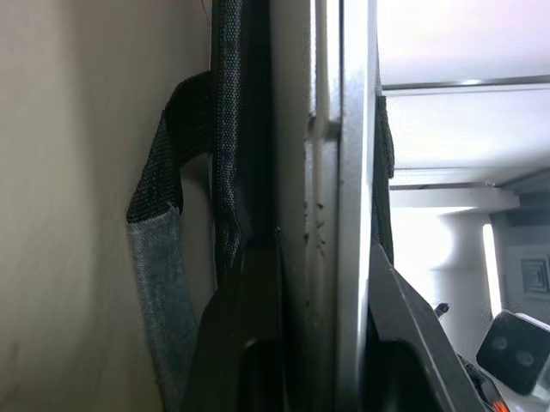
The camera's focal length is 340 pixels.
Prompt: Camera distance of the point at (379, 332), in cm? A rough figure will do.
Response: 6 cm.

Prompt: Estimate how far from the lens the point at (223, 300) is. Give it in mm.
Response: 66 mm.

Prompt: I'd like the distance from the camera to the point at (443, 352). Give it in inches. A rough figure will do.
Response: 2 in.

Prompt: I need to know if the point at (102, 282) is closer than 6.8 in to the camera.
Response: Yes.

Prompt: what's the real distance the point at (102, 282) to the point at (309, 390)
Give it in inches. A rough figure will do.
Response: 2 in.

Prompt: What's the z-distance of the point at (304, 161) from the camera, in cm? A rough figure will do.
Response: 6 cm.

